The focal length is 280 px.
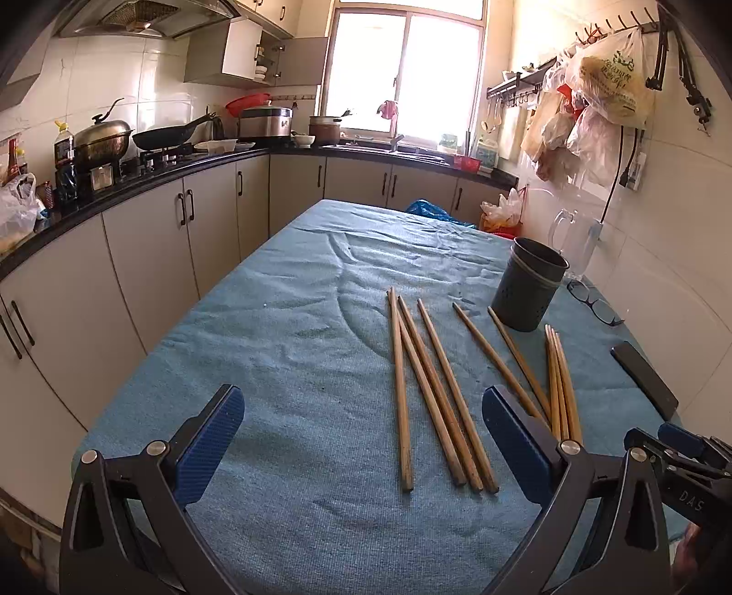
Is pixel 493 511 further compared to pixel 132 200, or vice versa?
pixel 132 200

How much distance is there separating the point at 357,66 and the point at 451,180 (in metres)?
1.23

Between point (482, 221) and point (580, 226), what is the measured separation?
0.84 metres

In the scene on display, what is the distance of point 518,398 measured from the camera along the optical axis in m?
0.23

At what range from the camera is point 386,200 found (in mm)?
1498

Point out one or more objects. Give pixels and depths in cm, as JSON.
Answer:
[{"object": "blue cloth-covered table", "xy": [275, 321], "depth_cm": 27.8}, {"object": "dark grey perforated utensil holder", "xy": [526, 289], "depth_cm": 29.7}]

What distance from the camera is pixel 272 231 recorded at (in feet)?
5.61

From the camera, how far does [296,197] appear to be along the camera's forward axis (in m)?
1.56

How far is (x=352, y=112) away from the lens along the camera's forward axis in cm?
159.6

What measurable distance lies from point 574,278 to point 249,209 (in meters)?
1.49

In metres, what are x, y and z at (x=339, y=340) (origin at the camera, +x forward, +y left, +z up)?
(0.271, 0.024, -0.034)

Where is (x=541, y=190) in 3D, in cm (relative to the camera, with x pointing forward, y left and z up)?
(101.8, -80.9, 52.4)

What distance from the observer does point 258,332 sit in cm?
26.0

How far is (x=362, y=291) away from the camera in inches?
13.57

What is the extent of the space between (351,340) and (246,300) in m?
0.13

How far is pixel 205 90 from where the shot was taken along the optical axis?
1.21 metres

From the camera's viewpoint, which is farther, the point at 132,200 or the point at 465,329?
the point at 132,200

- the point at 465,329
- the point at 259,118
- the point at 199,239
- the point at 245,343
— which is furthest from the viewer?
the point at 259,118
